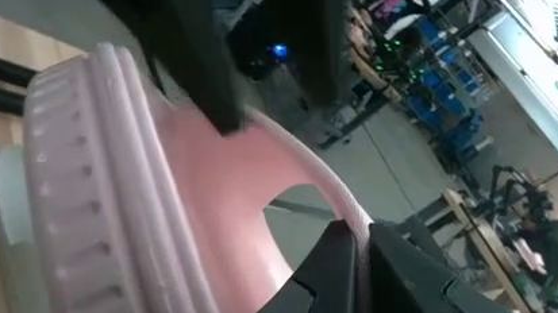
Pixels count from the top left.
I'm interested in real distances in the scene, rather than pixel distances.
straight-line distance pixel (528, 22) to pixel (485, 105)	1.07 metres
straight-line distance pixel (208, 154) to pixel (385, 250)	0.07 metres
straight-line distance pixel (39, 47) to pixel (501, 61)	5.22 metres
